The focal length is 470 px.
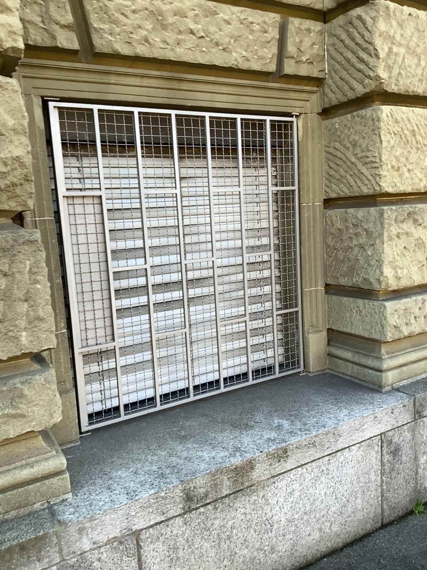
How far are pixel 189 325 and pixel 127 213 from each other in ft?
2.25

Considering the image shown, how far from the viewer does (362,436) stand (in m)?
2.31

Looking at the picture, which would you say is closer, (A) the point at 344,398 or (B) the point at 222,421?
(B) the point at 222,421

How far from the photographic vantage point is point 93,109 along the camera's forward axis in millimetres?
2143

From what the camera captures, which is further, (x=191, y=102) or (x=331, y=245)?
(x=331, y=245)

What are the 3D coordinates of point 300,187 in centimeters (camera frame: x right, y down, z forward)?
(52, -54, 280)

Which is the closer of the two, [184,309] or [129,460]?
[129,460]

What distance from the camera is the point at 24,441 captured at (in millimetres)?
1688

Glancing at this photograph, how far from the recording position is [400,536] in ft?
7.66

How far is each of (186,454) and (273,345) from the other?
1.14m

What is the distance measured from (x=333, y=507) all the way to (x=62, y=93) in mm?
2276

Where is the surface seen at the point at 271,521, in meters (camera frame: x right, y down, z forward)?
(0.26, 1.06, 2.06)

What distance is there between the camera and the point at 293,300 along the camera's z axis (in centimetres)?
298

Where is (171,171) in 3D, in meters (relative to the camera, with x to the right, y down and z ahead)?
(-0.22, -0.57, 2.52)

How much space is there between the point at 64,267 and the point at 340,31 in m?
1.88

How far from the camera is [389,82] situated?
2.44 meters

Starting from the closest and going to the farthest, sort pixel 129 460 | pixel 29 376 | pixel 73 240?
pixel 29 376 < pixel 129 460 < pixel 73 240

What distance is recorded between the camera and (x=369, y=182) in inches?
98.1

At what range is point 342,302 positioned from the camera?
2.76 m

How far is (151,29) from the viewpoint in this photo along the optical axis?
2.12 meters

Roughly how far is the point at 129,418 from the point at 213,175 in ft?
4.51

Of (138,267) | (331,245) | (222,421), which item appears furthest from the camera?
(331,245)

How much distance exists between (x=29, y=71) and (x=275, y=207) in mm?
1504
